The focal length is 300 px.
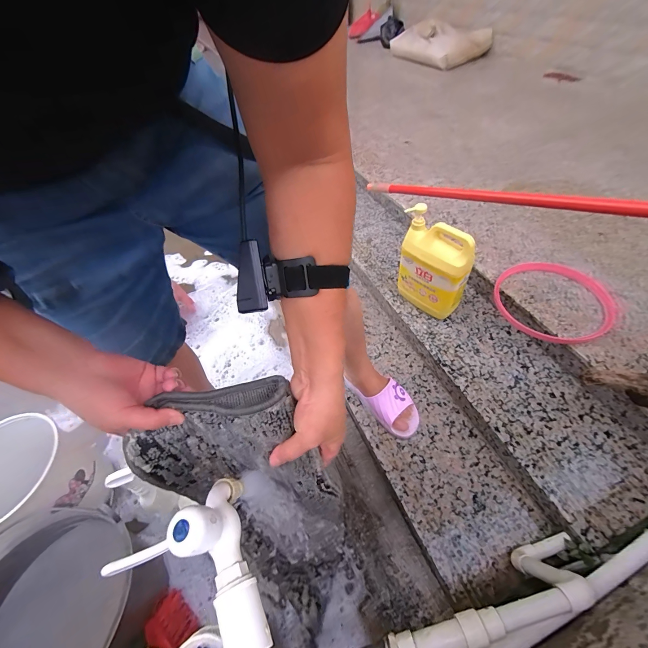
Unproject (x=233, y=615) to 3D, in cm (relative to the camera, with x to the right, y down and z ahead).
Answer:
(-6.6, 21.2, 22.0)

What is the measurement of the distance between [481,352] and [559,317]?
7.47 inches

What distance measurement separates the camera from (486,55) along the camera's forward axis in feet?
5.543

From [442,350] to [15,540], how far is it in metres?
0.977

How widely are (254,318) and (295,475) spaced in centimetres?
85.4

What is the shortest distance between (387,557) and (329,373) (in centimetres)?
62.2

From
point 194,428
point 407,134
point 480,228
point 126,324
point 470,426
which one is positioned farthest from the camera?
point 407,134

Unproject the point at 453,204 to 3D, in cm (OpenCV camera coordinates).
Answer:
(44.1, -40.9, 103.5)

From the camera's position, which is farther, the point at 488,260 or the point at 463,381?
the point at 488,260

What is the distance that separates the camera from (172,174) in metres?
0.333

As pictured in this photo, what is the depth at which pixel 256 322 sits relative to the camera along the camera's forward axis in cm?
113.3

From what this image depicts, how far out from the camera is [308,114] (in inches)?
8.97

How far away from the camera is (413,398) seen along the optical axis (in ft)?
2.612

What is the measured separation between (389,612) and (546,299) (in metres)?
0.786

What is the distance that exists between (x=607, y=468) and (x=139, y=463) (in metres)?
0.800

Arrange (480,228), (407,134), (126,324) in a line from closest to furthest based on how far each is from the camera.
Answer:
(126,324), (480,228), (407,134)

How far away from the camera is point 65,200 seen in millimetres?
301

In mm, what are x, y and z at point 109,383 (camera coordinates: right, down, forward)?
(-214, 59, 302)

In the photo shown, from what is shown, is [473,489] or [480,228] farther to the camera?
[480,228]

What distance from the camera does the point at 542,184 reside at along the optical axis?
1.125 meters

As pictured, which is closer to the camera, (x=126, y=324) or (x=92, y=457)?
(x=126, y=324)

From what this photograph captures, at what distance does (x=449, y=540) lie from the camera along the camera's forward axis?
606mm

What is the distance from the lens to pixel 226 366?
1038 millimetres
